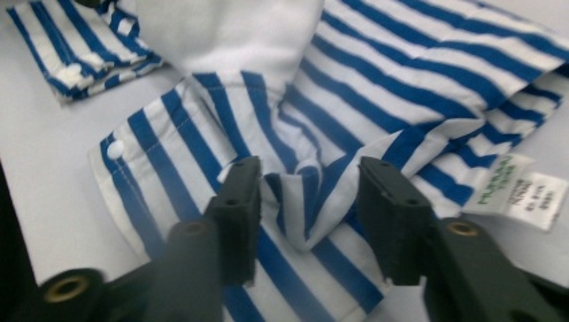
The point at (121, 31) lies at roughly 7.7 in from the camera.
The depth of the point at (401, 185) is 3.0 in.
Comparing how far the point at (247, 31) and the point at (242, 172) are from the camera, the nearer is the point at (242, 172).
